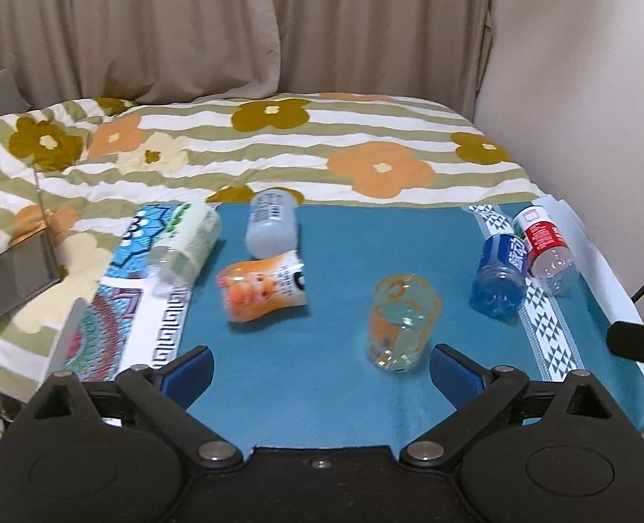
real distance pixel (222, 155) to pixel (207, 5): 68.7 cm
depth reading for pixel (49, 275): 61.5 cm
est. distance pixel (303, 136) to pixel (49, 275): 80.2 cm
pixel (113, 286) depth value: 38.6 cm
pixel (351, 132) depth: 105.6 cm
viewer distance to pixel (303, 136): 102.8 cm
